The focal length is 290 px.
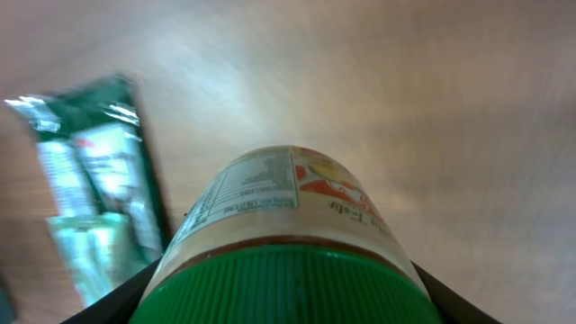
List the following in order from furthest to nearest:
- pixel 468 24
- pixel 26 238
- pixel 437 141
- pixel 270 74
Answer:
pixel 26 238 > pixel 270 74 > pixel 437 141 > pixel 468 24

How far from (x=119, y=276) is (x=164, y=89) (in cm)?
16.9

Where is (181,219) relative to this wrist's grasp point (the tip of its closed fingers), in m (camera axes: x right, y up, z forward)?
(-0.093, -0.017, 0.167)

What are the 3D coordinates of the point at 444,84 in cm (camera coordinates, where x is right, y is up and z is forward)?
(8.6, 4.2, 15.7)

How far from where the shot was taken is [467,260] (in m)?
0.18

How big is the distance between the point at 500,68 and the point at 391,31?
2.26 inches

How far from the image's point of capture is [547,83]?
141mm

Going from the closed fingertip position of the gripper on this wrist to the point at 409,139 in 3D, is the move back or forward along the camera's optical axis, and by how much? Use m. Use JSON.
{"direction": "forward", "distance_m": 0.077}

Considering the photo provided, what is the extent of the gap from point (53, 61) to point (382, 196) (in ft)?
1.01

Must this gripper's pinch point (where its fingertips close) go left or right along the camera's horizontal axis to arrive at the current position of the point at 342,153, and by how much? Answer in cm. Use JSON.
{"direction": "right", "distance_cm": 3.7}

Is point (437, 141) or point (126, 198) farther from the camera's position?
point (126, 198)

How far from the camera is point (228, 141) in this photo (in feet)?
0.72

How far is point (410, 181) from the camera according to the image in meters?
0.18

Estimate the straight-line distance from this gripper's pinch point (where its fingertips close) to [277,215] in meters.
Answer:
0.04

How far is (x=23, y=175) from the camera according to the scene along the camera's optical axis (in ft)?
1.11

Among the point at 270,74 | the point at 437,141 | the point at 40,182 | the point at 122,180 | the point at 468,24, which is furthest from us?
the point at 40,182

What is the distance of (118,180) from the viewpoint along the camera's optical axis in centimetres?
25.5

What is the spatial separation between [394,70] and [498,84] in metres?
0.05

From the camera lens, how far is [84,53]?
24.9 cm

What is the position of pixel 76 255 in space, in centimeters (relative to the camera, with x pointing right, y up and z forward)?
(-18.1, -8.1, 25.1)

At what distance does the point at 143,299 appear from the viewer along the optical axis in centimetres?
6.3

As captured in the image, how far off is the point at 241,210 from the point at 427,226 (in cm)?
15.2

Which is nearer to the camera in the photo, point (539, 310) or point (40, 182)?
point (539, 310)

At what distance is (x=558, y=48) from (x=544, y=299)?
0.459 ft

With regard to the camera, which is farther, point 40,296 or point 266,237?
point 40,296

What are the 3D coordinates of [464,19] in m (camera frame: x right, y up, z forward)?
(0.091, 0.072, 0.146)

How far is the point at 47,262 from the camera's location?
1.241 feet
